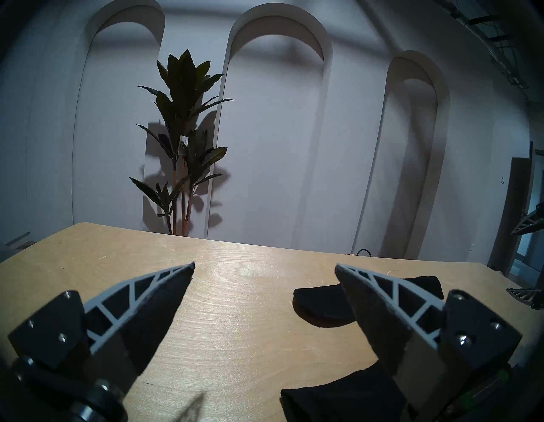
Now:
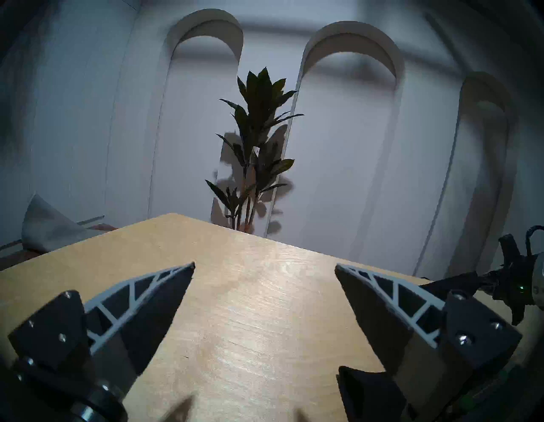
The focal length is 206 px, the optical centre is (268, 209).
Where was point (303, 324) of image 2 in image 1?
[237, 339]
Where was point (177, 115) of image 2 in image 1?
[94, 109]
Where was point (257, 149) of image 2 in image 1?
[185, 138]
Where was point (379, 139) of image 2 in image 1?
[310, 122]
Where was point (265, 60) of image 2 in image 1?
[187, 43]
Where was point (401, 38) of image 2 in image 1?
[329, 20]
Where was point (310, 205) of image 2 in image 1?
[249, 194]
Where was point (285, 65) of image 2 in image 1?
[211, 49]
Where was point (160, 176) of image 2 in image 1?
[81, 179]
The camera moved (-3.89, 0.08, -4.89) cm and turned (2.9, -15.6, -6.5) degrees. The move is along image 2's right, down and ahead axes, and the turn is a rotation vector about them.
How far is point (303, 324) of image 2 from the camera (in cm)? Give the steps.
Same point in image 1: (237, 339)
Lens distortion: too large to triangulate
Estimated depth ≈ 26.2 cm
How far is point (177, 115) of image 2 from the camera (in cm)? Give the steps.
Same point in image 1: (94, 109)
Lens distortion: too large to triangulate
Estimated depth ≈ 189.9 cm
